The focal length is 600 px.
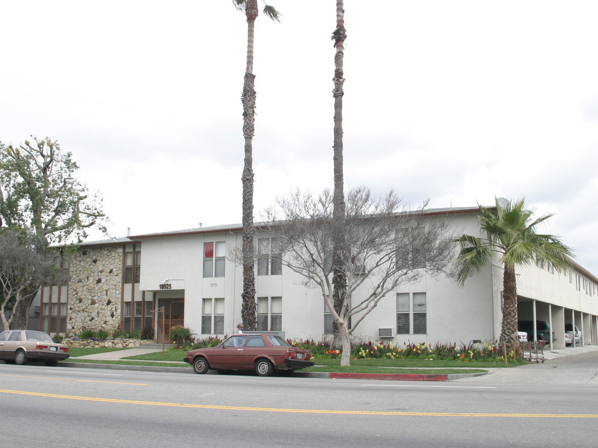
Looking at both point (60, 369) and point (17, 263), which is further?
point (17, 263)

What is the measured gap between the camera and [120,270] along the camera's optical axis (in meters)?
34.3

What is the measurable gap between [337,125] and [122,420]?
17577 mm

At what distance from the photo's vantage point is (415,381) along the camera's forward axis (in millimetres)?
16494

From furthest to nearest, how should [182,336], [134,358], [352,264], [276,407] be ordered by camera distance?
1. [182,336]
2. [134,358]
3. [352,264]
4. [276,407]

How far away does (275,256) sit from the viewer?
2199 centimetres

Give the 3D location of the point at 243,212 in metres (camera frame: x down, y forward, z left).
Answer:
(-0.51, 25.44, 2.37)

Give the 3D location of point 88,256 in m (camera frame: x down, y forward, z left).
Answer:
(1.95, 35.69, 12.61)

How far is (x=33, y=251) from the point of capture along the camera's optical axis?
3110 centimetres

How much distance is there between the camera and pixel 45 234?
33.5 metres

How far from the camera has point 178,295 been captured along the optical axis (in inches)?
1279

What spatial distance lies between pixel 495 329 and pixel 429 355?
2.89 m

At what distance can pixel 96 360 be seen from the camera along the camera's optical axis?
23.9m

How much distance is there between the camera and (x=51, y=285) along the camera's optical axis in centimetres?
3458

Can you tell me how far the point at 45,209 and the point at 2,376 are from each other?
66.9ft

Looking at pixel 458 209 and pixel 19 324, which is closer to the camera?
pixel 458 209

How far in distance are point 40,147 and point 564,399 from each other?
31.6 meters

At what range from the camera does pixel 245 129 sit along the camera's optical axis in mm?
26092

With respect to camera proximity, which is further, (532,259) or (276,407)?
(532,259)

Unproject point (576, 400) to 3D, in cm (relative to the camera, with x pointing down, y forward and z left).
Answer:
(317, 1082, -500)

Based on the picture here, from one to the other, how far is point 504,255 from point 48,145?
84.8 ft

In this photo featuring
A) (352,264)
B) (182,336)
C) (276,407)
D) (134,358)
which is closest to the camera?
(276,407)

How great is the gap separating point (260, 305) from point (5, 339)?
436 inches
